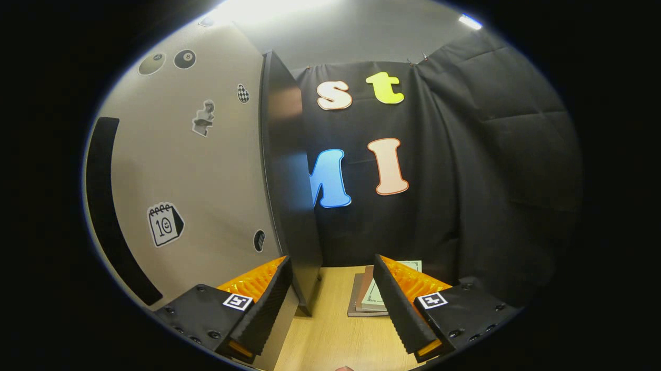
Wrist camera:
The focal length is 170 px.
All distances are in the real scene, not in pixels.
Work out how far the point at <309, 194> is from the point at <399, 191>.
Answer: 454 millimetres
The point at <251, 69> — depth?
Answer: 257 millimetres
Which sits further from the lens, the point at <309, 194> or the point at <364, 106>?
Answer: the point at <364, 106>
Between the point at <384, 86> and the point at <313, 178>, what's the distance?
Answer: 750 millimetres
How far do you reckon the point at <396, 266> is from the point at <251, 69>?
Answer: 450 millimetres
